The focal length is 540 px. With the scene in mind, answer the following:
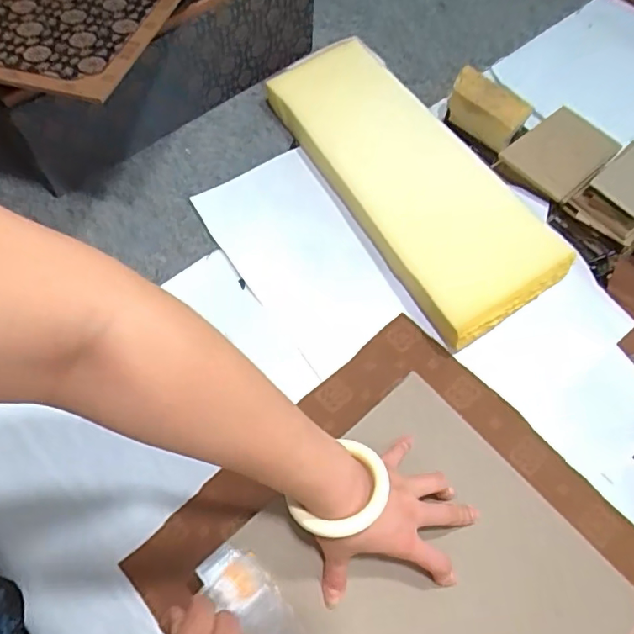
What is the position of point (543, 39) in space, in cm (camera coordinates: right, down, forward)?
(38.5, -47.3, 91.1)

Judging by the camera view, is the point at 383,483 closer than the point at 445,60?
Yes

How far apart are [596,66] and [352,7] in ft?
1.484

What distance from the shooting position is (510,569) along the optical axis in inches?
19.22

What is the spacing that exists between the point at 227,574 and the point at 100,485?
16.8 cm

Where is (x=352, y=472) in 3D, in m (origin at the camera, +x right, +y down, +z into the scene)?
(0.027, 0.118, 0.404)

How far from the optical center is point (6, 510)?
1.736 feet

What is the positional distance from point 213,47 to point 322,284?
342 millimetres

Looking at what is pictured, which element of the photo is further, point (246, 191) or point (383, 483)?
point (246, 191)

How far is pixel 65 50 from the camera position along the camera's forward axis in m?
0.516

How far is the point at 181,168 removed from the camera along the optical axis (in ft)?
2.397

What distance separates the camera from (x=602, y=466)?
1.896ft

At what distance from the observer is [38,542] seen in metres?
0.519

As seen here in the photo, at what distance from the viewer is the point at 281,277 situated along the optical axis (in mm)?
718

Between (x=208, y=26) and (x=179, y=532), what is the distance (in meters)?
0.595

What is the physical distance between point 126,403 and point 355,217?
1.568ft

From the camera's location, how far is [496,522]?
50.2 cm

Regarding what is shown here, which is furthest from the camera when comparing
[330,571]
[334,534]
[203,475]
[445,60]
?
[445,60]

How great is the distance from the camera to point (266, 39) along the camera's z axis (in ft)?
2.418

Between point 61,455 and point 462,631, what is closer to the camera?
point 462,631

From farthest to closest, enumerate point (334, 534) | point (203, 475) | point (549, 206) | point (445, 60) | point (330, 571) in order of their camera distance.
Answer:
point (445, 60) > point (549, 206) > point (203, 475) > point (330, 571) > point (334, 534)

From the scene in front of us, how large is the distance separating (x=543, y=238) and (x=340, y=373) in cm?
29.4

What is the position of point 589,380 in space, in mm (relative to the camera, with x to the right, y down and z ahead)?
(310, 72, 609)
